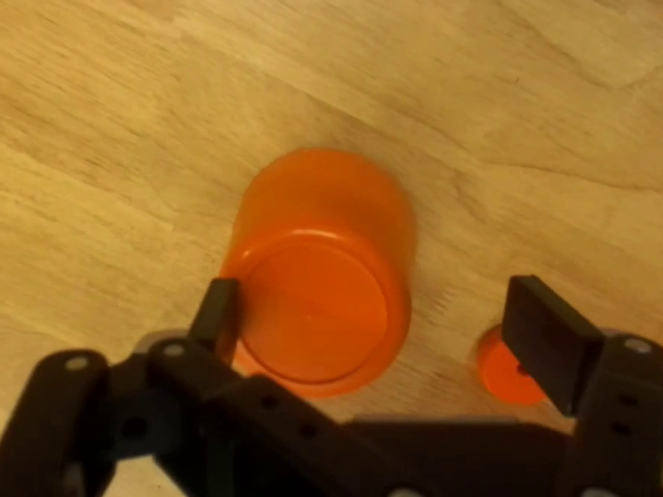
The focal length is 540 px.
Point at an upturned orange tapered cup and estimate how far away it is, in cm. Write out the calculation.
Location: (317, 311)
Edge pixels: (221, 266), (409, 279)
Size in the image = sqrt((409 - 221)**2 + (279 - 266)**2) = 188 px
True size ~ 5.5 cm
Distance from the camera = focal length * true size / size in the image = 540 * 5.5 / 188 = 15.8 cm
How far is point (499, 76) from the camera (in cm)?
21.5
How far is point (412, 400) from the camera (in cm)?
25.6
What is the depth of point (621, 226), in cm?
22.8
